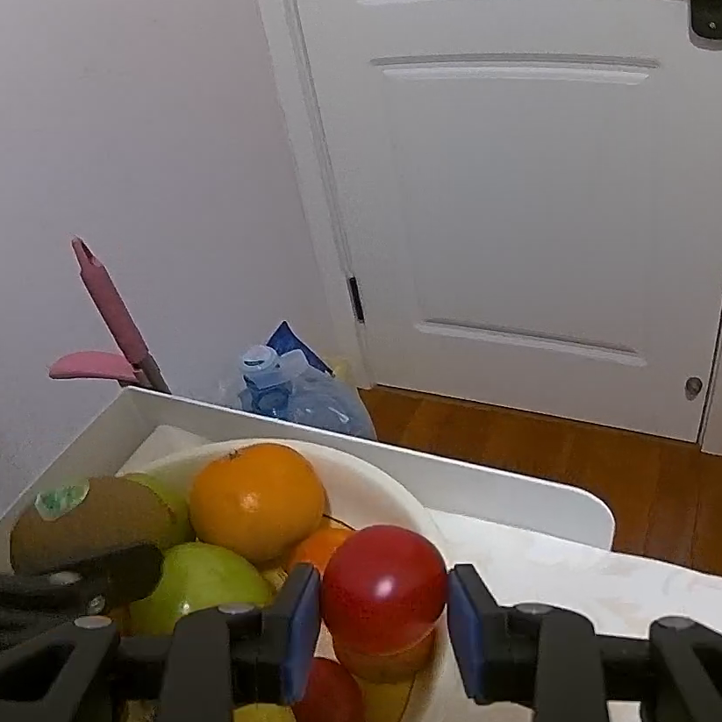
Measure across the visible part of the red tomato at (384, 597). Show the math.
Physical size ≈ 2.8 cm
Endpoints: (384, 525), (384, 653)
Apparent size = 653 - 525 = 128 px
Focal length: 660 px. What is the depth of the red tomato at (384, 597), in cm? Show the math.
Depth = focal length * physical size / apparent size = 660 * 2.8 / 128 = 14.4 cm
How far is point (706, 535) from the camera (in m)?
1.125
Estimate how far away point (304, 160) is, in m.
1.209
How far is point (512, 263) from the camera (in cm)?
118.9
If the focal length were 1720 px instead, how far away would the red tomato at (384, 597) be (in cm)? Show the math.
Depth = focal length * physical size / apparent size = 1720 * 2.8 / 128 = 37.6 cm
